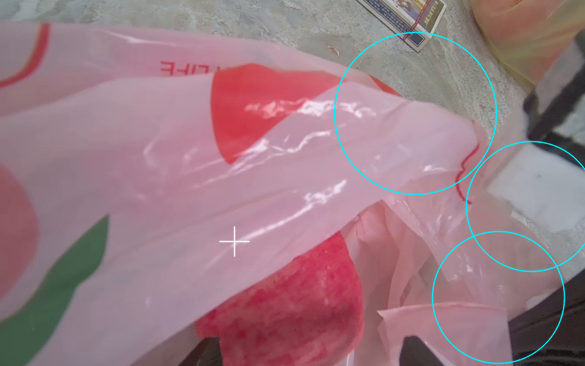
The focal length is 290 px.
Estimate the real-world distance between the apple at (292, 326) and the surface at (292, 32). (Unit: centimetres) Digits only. 19.0
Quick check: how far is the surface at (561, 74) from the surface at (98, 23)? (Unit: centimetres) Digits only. 22.4
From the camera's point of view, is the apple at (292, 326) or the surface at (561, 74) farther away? apple at (292, 326)
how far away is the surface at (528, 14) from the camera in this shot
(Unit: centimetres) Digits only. 26.6
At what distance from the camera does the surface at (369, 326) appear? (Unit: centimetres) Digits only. 17.0
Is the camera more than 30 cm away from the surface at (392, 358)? No
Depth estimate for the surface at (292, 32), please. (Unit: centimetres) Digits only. 22.0
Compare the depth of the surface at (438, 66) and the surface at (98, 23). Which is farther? surface at (438, 66)
